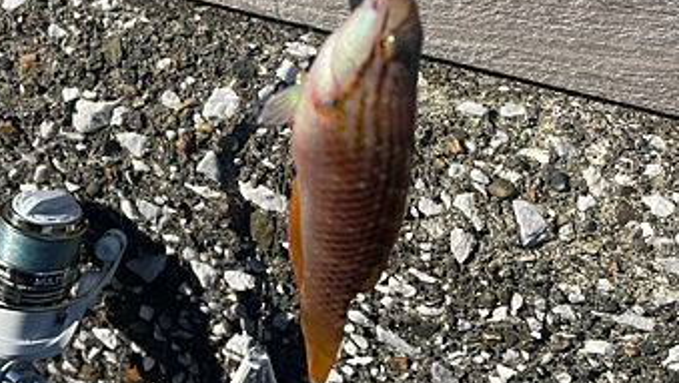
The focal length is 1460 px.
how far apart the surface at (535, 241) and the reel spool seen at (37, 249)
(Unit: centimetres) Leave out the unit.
16.7
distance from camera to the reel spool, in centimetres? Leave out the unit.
49.6
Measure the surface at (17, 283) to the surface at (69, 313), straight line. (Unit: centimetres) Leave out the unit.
2.9
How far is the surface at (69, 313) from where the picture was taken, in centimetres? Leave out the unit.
52.2
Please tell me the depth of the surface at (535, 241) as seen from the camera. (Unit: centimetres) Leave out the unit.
46.8
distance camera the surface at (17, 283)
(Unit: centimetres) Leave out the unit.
50.1
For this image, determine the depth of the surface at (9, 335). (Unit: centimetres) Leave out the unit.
51.3
